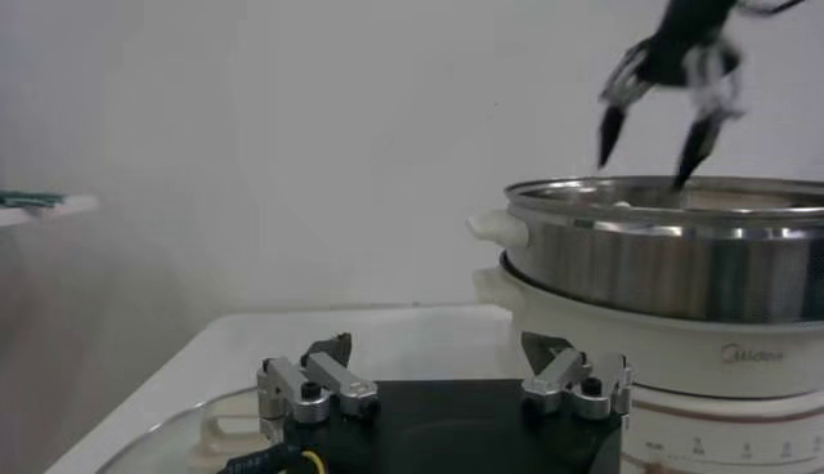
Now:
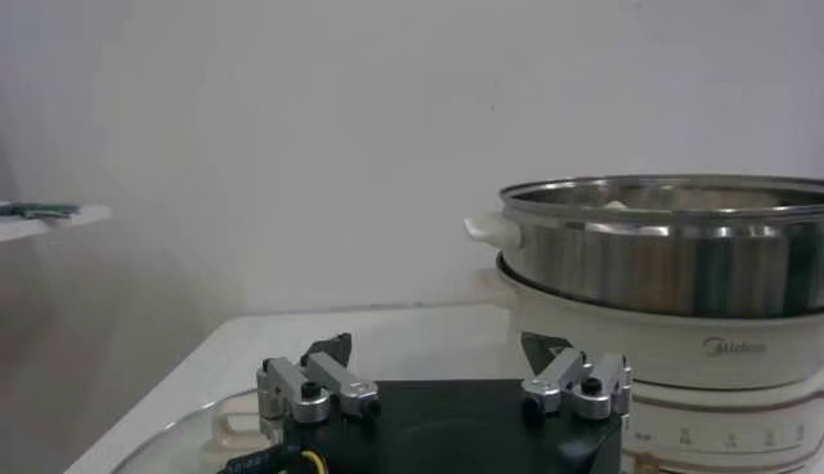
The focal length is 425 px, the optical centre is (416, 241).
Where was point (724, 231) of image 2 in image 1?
[740, 232]
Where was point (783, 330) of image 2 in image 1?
[802, 337]
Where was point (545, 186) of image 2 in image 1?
[551, 184]
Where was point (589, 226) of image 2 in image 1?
[597, 224]
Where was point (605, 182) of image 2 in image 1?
[612, 182]
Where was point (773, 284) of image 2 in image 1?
[792, 288]
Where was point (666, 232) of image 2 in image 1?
[679, 232]
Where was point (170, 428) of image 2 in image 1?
[156, 429]
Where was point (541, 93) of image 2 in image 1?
[545, 91]
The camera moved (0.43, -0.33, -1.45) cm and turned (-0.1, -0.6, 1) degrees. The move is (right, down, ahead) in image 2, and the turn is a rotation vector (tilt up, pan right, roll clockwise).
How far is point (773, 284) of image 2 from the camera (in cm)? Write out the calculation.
Same point in image 1: (792, 288)
Lens distortion: small
Without the rotation = (792, 288) rotated by (0.1, 0.6, -1) degrees = (801, 281)
Disparity in x = 801 − 773 = 28 px
Pixels from centre = 801 − 416 = 385 px
Depth = (focal length × move right − pixels from centre × move ahead) / disparity = (425 × 0.43 − 385 × (-1.45)) / 28 = (182.75 − (-558.25)) / 28 = 741 / 28 = 26.5 cm
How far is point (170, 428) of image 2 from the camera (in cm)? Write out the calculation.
Same point in image 1: (156, 429)
Lens distortion: small
Without the rotation = (156, 429) rotated by (0.1, 0.6, -1) degrees = (166, 431)
Disparity in x = 166 − 170 = -4 px, too small to triangulate
Depth by eye ≈ 41.8 cm
